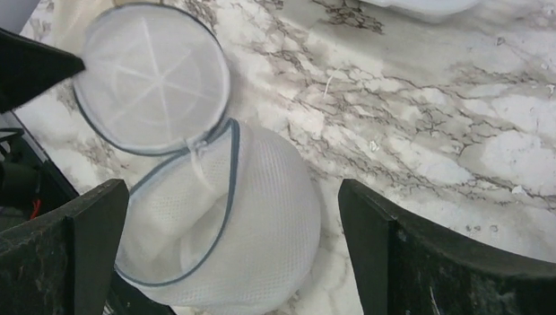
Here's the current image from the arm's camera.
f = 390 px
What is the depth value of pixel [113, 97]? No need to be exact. Approx. 38 centimetres.
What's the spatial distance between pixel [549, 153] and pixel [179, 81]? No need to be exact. Approx. 34 centimetres.
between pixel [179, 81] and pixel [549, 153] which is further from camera Pixel [179, 81].
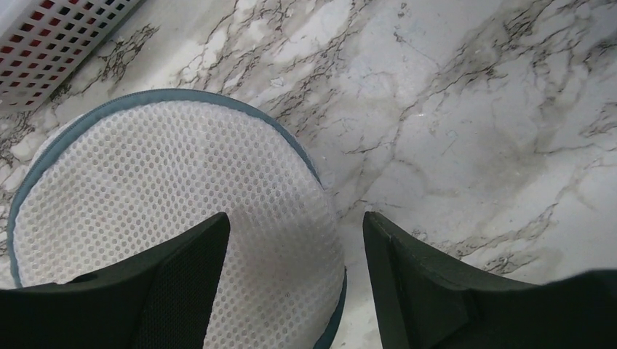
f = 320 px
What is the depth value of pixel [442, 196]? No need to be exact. Approx. 24 centimetres.
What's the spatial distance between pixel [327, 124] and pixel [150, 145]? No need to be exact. Approx. 13 centimetres.
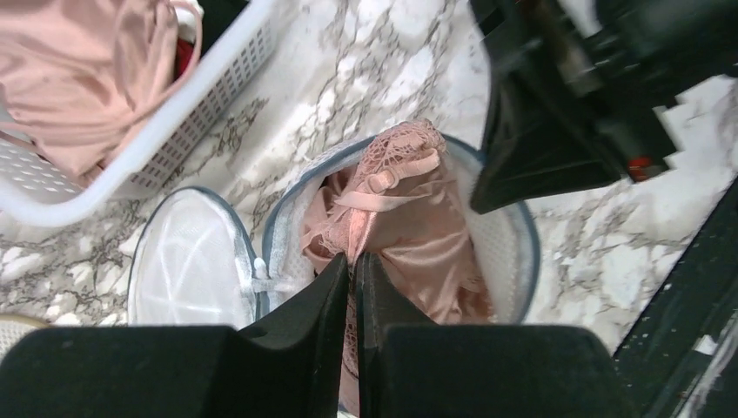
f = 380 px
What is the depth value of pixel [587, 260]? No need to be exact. Approx. 33 centimetres.
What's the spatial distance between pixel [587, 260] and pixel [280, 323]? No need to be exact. Approx. 32 centimetres.
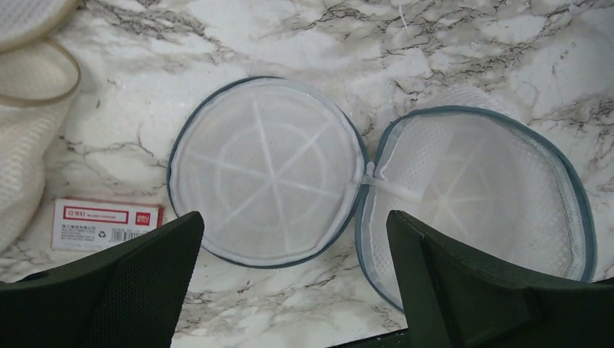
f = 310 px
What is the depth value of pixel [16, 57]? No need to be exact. Approx. 21 centimetres.
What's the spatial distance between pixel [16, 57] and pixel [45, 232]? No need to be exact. Approx. 13 centimetres.
